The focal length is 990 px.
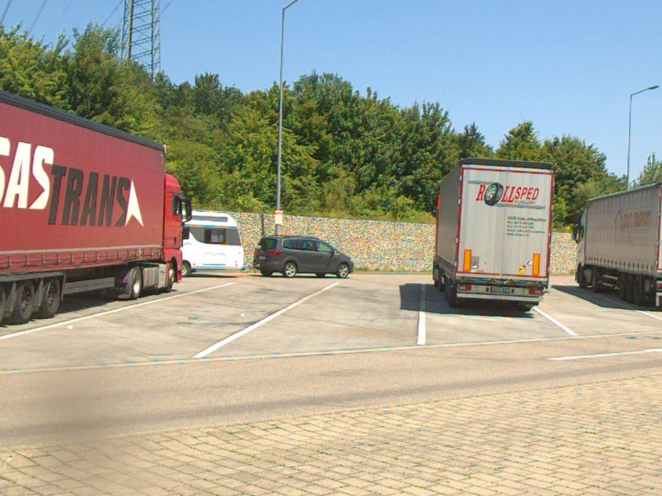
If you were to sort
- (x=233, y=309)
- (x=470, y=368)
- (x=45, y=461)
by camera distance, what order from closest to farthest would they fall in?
(x=45, y=461) < (x=470, y=368) < (x=233, y=309)

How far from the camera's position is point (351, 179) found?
5631 centimetres

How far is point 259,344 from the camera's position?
17.8m

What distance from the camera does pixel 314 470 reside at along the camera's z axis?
6685mm

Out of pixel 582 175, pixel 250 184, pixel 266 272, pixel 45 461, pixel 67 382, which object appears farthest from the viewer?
pixel 582 175

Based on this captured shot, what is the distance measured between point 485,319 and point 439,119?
1484 inches

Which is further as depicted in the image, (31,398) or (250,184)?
(250,184)

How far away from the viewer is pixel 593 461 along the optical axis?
710cm

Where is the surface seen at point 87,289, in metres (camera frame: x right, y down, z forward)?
(-5.42, 0.90, 23.10)

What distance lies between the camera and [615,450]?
743cm

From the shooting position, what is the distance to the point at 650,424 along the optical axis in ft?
28.3

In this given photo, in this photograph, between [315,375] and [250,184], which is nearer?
[315,375]

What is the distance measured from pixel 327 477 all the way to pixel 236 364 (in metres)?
8.37

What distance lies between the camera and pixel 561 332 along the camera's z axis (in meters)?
22.6

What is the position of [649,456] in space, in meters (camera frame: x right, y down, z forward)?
(2.38, 1.49, 7.24)

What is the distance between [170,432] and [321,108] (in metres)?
50.8

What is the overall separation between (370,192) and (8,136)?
3926cm

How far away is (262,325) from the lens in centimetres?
2129

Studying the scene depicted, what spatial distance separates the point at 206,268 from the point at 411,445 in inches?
1299

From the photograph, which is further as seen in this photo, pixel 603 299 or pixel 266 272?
pixel 266 272

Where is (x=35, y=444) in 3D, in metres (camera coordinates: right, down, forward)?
(-2.33, 1.49, 8.17)

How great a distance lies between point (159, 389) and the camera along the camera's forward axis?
11.7 metres

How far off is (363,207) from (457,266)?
2998 cm
